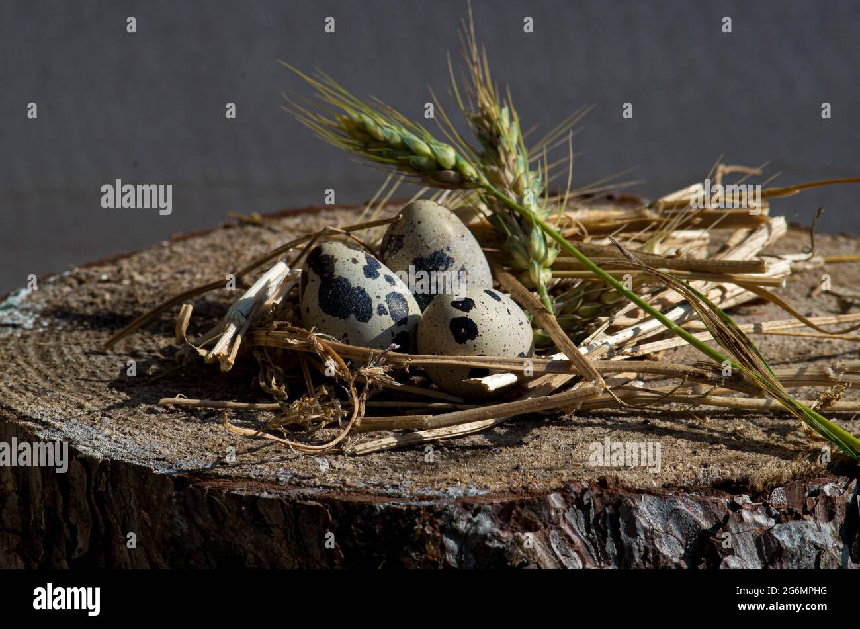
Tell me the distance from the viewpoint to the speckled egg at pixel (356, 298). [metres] About 0.275 m.
